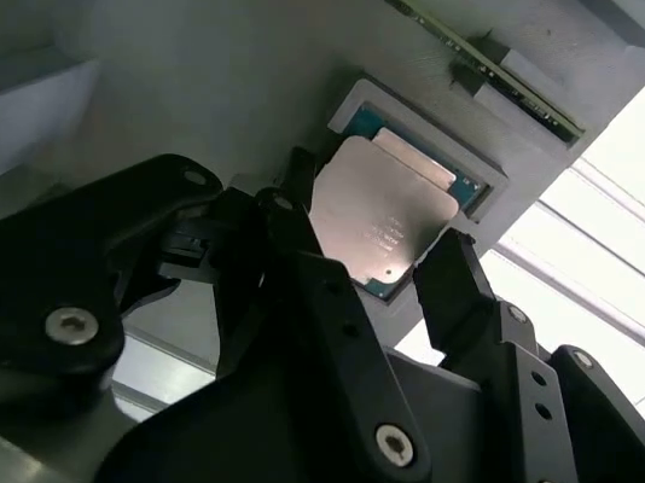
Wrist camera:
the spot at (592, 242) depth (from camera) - 17.4 cm
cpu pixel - (381, 222)
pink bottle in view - No
